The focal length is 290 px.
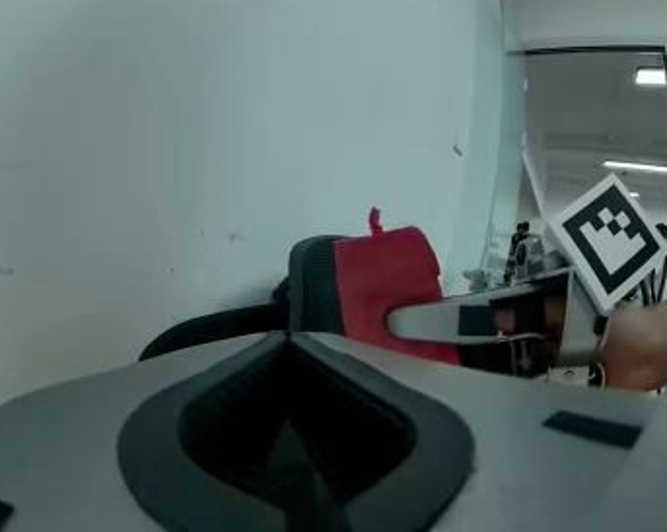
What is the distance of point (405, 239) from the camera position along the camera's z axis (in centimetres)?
21.2

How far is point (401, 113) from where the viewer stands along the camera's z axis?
600 millimetres

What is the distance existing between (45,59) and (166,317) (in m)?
0.314

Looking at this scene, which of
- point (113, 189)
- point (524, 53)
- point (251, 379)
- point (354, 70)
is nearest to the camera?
point (251, 379)

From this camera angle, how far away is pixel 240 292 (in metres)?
0.402

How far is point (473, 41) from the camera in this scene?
0.895 m

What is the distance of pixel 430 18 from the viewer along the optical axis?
0.624m

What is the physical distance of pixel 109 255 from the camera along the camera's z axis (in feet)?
0.843

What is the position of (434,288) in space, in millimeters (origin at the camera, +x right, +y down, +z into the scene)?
(73, 18, 217)

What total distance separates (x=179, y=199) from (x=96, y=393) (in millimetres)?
283

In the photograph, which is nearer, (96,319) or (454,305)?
(454,305)

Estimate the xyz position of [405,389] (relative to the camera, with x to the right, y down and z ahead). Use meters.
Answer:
(0.020, 0.034, 0.081)

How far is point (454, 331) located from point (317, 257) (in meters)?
0.157

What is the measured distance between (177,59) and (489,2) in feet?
5.471

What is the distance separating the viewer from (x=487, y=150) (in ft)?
3.806

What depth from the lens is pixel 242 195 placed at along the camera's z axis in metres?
0.360

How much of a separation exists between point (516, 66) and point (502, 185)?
755mm

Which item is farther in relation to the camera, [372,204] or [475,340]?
[372,204]

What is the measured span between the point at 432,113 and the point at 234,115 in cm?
60.8

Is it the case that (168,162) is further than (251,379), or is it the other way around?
(168,162)

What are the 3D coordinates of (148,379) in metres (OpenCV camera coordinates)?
(-0.050, 0.035, 0.074)

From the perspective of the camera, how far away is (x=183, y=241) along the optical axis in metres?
0.318

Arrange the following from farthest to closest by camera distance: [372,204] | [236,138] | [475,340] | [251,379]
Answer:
[372,204], [236,138], [475,340], [251,379]
